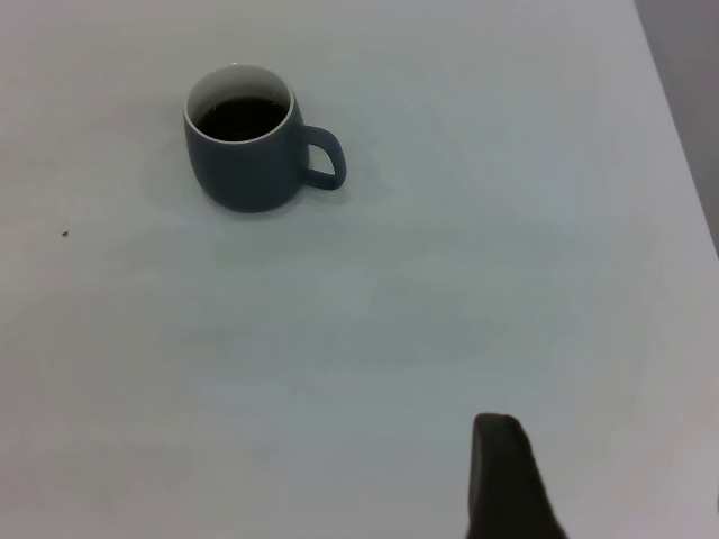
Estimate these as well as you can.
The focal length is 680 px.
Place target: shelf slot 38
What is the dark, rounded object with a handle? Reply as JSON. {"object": "mug"}
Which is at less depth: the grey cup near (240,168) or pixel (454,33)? grey cup near (240,168)
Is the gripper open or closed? Can't tell from this view
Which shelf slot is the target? The target is shelf slot 38.
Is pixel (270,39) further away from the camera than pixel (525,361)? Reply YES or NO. YES.
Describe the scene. A dark grey mug with a lighter interior sits near the upper left of a pale, mostly bare surface. A small dark speck lies to the left of the mug, and a black, finger-like part reaches in from the bottom edge. A darker area is visible past the surface's edge on the right.
